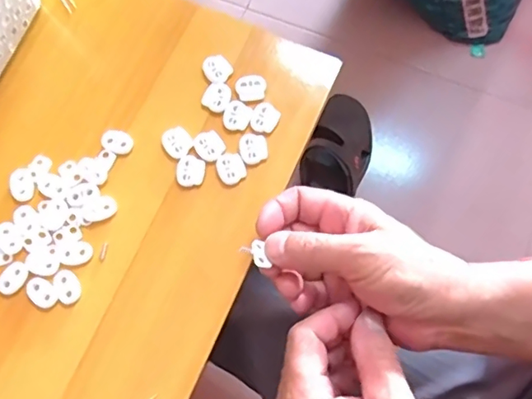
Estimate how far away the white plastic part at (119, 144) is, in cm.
39.2
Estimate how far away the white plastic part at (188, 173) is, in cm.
38.2
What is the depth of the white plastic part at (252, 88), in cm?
40.0
